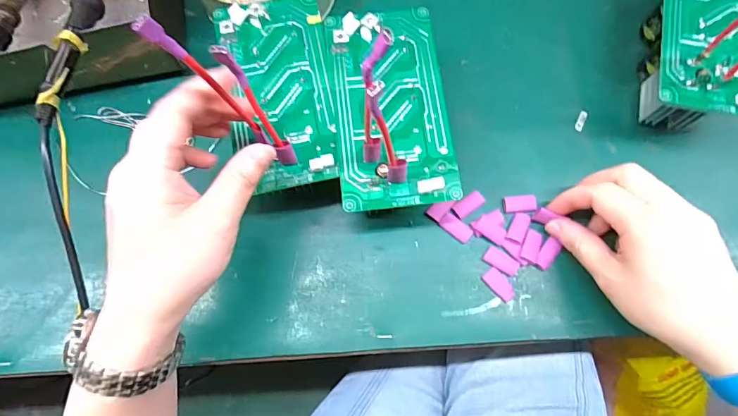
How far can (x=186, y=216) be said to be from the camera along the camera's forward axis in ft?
0.673

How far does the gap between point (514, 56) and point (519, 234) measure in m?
0.159

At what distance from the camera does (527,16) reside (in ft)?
1.196

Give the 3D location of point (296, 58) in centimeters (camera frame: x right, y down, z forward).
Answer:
(-5.4, -11.1, 30.4)

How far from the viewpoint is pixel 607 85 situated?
34.9cm

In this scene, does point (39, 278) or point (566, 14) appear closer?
point (39, 278)

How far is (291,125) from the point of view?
11.42 inches

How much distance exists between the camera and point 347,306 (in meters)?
0.305

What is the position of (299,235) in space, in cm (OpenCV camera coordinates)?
(-5.5, 2.2, 32.4)

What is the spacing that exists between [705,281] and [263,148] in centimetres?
27.1

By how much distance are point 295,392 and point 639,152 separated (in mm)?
982

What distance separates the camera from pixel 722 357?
0.744ft

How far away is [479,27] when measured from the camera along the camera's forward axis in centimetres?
36.8

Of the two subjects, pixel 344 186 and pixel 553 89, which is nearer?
pixel 344 186

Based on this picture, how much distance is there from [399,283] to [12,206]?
1.070 feet

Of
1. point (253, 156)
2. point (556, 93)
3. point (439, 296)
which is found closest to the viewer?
point (253, 156)

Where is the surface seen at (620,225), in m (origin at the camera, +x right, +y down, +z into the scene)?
(0.158, 0.011, 0.259)

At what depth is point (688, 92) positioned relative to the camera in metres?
0.288

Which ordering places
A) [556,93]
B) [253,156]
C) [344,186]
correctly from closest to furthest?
[253,156] < [344,186] < [556,93]

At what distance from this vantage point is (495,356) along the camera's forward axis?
0.426 meters

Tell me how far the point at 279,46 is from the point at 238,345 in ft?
0.728

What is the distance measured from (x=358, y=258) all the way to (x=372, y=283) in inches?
0.87
